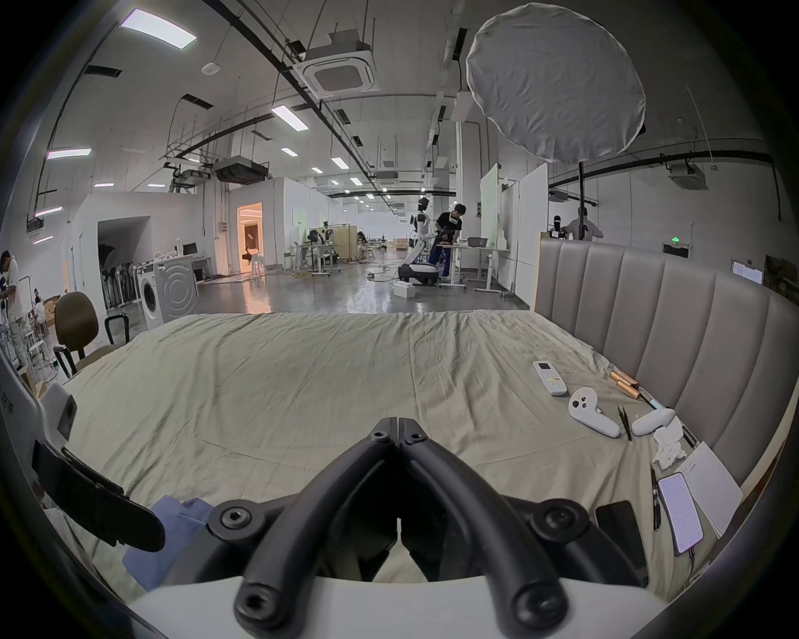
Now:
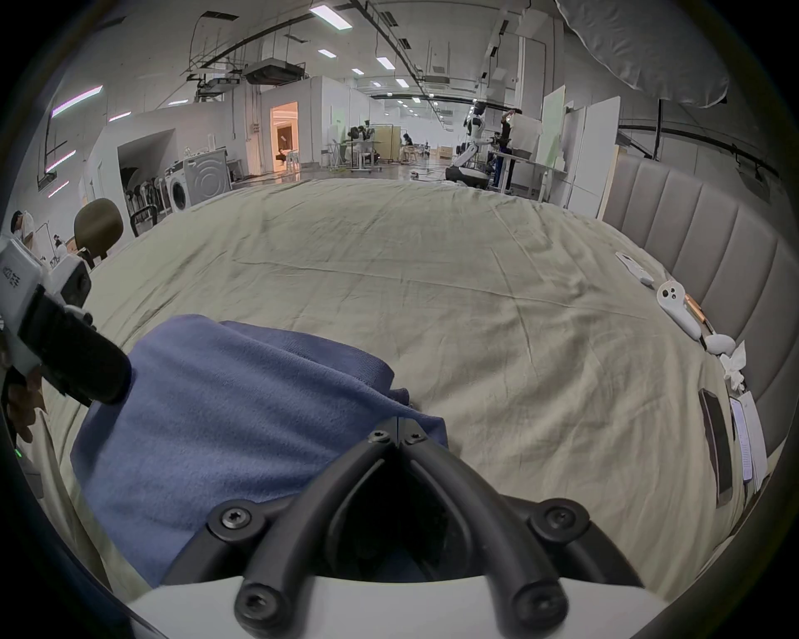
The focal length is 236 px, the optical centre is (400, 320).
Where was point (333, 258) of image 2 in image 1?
[262, 445]
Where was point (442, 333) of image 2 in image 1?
hidden
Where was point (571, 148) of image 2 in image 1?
[511, 226]
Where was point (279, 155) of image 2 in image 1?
[245, 254]
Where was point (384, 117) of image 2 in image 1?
[342, 215]
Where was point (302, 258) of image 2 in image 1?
[242, 442]
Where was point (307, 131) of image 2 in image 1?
[271, 232]
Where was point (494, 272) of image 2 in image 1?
hidden
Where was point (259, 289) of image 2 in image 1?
[215, 471]
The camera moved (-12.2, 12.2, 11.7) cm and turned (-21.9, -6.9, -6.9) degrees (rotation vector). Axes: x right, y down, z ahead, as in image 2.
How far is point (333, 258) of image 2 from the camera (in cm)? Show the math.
Match in image 1: (262, 445)
Lens distortion: too large to triangulate
Depth by eye ≈ 27.7 cm
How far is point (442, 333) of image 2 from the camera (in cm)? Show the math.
Match in image 1: hidden, so can't triangulate
Depth by eye ≈ 19.2 cm
